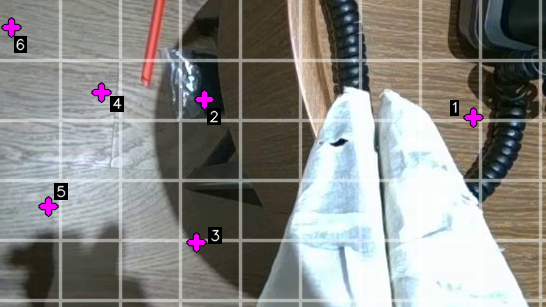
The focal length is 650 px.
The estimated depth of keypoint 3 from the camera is 0.922m.
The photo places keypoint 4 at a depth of 0.890m.
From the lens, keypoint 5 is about 0.863m away.
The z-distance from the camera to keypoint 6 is 0.859m.
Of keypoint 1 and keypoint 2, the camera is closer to keypoint 1.
